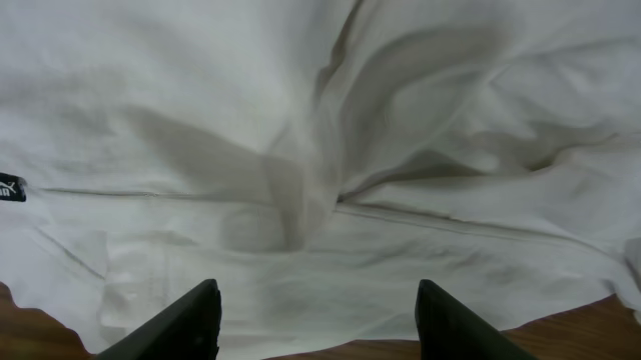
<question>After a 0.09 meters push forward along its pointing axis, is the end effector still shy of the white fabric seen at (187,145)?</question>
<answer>No</answer>
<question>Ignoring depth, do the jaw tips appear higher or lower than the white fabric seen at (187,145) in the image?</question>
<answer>Lower</answer>
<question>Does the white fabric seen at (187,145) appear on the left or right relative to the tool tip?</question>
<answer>Left</answer>
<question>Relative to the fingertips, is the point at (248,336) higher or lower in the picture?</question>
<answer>Lower</answer>
